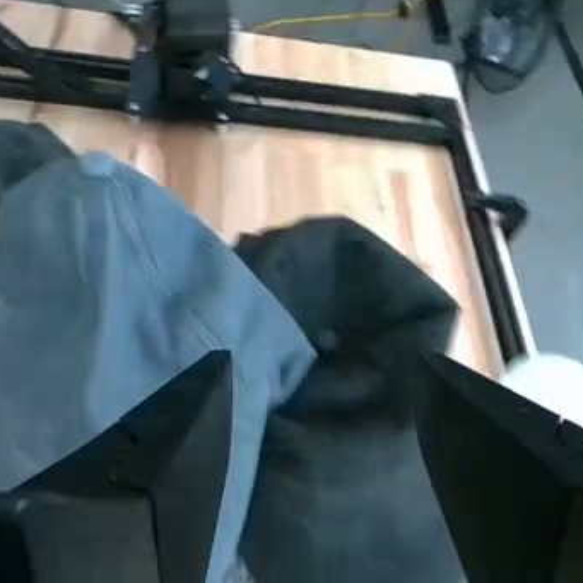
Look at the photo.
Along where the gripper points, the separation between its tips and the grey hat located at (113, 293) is 15.7 centimeters.
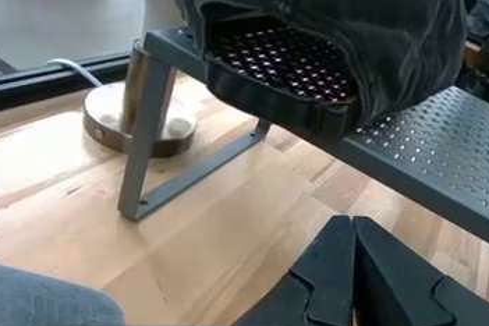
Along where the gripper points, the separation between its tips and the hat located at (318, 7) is 14.7 centimeters.
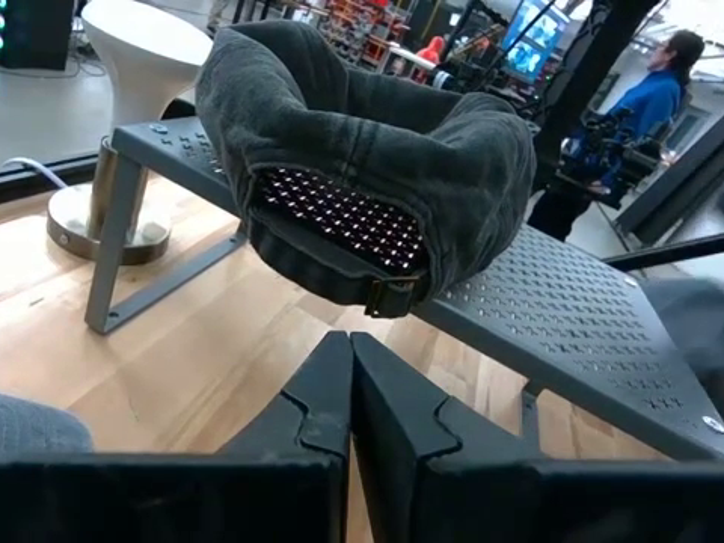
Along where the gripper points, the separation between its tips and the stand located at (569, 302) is 16.6 centimeters.
